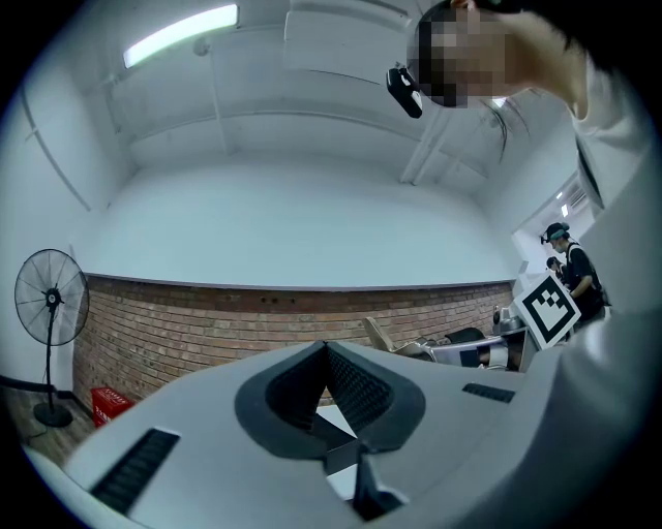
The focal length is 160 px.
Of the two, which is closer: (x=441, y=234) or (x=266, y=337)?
(x=266, y=337)

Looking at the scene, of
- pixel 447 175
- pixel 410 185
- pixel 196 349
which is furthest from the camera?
pixel 447 175

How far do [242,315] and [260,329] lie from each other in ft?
0.499

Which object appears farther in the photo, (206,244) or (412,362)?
(206,244)

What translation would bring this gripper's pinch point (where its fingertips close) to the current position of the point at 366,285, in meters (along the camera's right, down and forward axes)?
(0.239, 0.093, 0.930)

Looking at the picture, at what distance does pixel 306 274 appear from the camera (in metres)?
1.001

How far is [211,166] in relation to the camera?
54.35 inches

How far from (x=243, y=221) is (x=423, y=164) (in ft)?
7.256

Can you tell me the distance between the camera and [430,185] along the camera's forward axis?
6.603ft

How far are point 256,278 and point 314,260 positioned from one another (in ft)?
1.322

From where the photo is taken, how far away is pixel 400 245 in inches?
50.56

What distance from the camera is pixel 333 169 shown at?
164.4 centimetres

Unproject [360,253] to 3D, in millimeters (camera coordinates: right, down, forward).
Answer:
(226, -81, 1159)

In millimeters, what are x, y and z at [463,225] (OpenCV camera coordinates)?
(1825, -530, 1719)

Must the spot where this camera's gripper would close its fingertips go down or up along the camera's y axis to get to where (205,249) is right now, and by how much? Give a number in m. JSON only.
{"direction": "up", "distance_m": 0.160}

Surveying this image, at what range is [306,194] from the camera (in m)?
1.362

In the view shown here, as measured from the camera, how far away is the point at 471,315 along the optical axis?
1237 millimetres

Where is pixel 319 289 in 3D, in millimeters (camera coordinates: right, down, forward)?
(-75, 169, 1017)

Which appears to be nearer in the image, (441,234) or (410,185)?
(441,234)

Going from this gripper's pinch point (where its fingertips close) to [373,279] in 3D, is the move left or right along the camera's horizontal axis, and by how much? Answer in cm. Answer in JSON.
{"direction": "right", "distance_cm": 29.9}

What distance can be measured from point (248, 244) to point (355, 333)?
968 millimetres

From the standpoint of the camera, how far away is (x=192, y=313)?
33.62 inches

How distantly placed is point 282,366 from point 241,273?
100.8cm

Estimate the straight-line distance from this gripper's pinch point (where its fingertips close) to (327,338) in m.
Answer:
0.958

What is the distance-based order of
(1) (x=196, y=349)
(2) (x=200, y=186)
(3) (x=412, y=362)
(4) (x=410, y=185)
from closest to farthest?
(3) (x=412, y=362) → (1) (x=196, y=349) → (2) (x=200, y=186) → (4) (x=410, y=185)

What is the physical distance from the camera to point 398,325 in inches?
42.59

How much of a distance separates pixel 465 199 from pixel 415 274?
7.784ft
